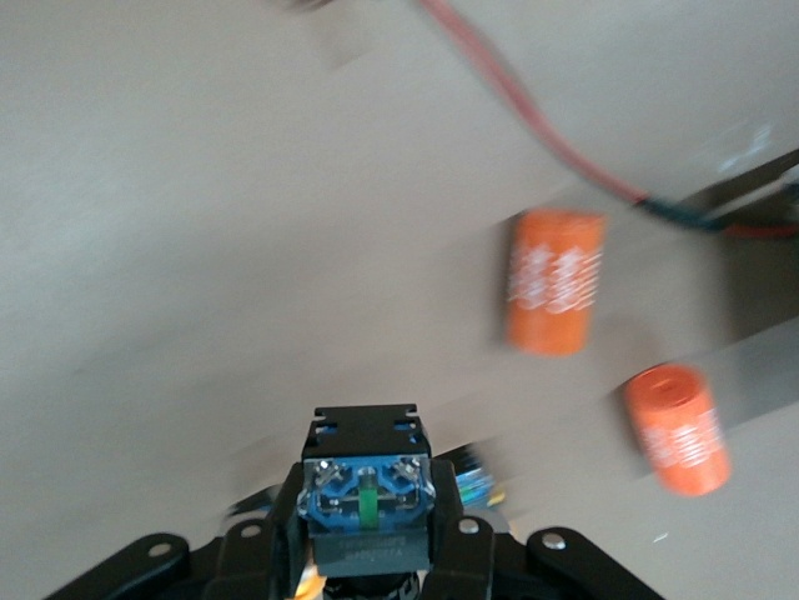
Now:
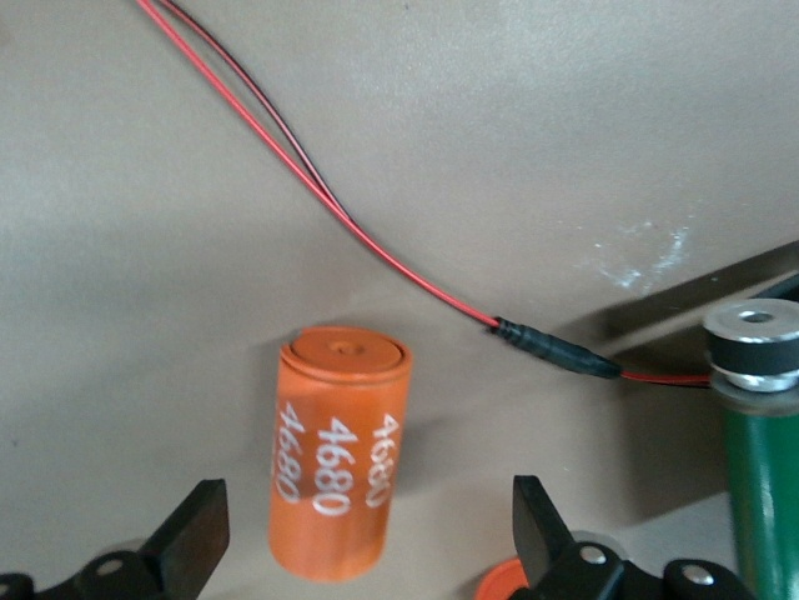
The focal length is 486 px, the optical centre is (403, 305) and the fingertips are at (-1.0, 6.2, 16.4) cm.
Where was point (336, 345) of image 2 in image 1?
[553, 214]
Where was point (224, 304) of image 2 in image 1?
[478, 198]
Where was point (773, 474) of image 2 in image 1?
out of view
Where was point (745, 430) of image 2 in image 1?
out of view
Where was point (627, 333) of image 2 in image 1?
[728, 201]
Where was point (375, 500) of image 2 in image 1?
[579, 306]
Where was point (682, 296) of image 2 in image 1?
[767, 172]
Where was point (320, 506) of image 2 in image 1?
[548, 309]
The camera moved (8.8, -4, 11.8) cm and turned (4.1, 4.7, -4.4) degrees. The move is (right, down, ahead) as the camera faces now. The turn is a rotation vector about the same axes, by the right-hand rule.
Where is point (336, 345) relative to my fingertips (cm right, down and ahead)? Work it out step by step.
Same point in image 1: (553, 214)
Lens distortion: small
With the camera's turn undone = (553, 214) rotated by (-4.1, -4.7, 4.4) degrees = (514, 261)
Disparity in x = 514 - 336 = 178 px
Pixels from centre = 514 - 403 = 111 px
Depth = (focal length * move right - pixels from centre * move ahead) / disparity = (486 * 8.8 - 111 * 11.8) / 178 = (4276.8 - 1309.8) / 178 = 2967 / 178 = 16.7 cm
Right of the camera = (x - centre x) * depth / focal length = (336 - 403) * 16.7 / 486 = -2.3 cm
Down from the camera = (y - centre y) * depth / focal length = (345 - 305) * 16.7 / 486 = 1.4 cm
From the fingertips = (right, down, depth) - fingertips = (-2.3, 1.4, 16.7) - (-1.0, 6.2, 16.4) = (-1.3, -4.8, 0.3) cm
Between the fingers? no
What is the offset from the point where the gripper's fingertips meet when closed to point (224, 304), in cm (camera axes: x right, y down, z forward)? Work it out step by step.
Same point in image 1: (478, 198)
Lens distortion: small
With the camera's turn undone = (478, 198) rotated by (-4.1, -4.7, 4.4) degrees = (443, 239)
Disparity in x = 443 - 224 = 219 px
Pixels from centre = 443 - 403 = 40 px
Depth = (focal length * move right - pixels from centre * move ahead) / disparity = (486 * 8.8 - 40 * 11.8) / 219 = (4276.8 - 472) / 219 = 3804.8 / 219 = 17.4 cm
Right of the camera = (x - centre x) * depth / focal length = (224 - 403) * 17.4 / 486 = -6.4 cm
Down from the camera = (y - centre y) * depth / focal length = (304 - 305) * 17.4 / 486 = 0.0 cm
From the fingertips = (right, down, depth) - fingertips = (-6.4, 0.0, 17.4) - (-1.0, 6.2, 16.4) = (-5.4, -6.2, 1.0) cm
Between the fingers? no
